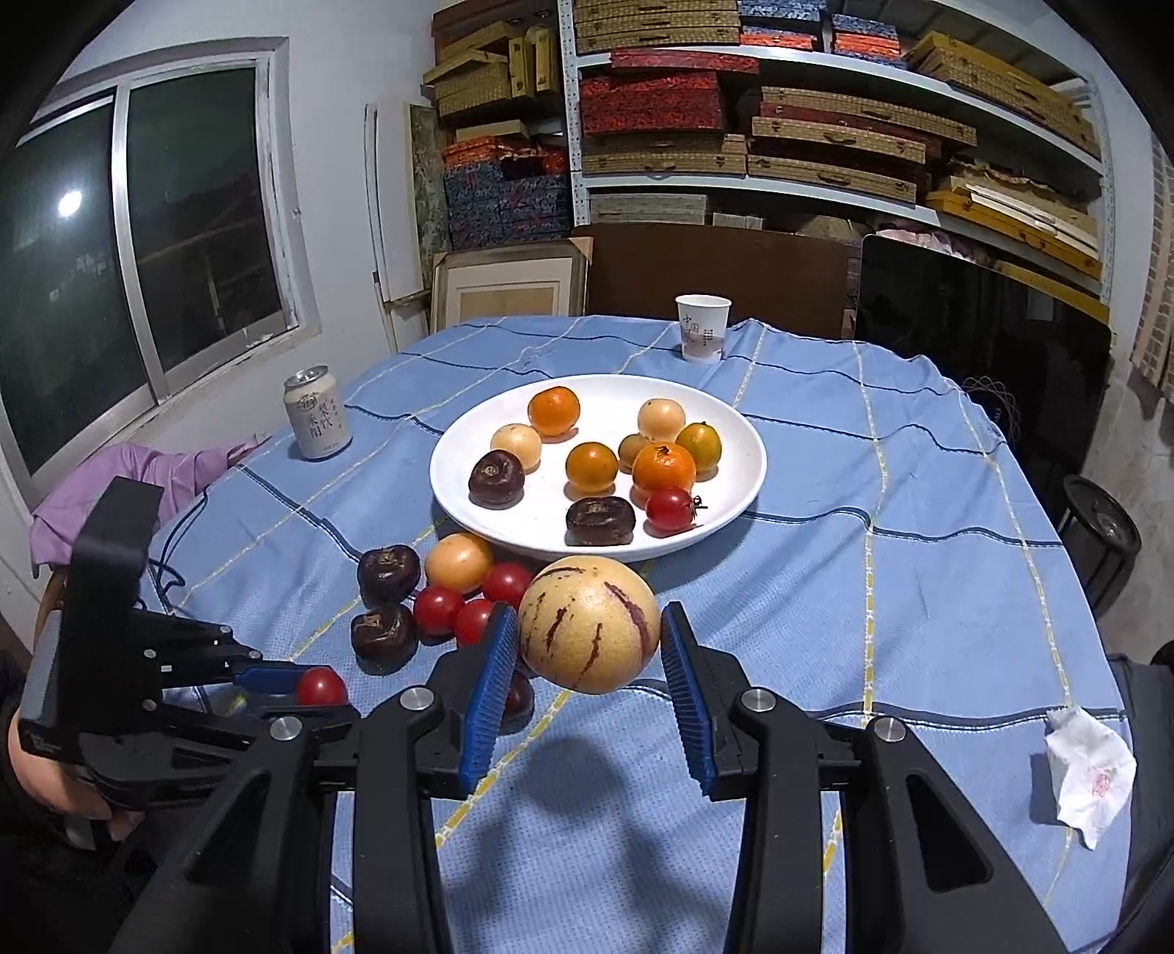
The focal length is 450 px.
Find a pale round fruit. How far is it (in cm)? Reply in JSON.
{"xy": [588, 621], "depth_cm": 10.9}
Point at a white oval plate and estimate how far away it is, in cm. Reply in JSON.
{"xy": [609, 395], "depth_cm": 43.7}
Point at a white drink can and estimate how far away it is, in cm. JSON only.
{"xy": [315, 409], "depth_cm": 39.8}
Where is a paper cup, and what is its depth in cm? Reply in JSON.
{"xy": [703, 316], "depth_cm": 52.6}
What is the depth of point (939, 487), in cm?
31.8
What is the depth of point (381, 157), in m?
1.151
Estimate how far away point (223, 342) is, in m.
0.994
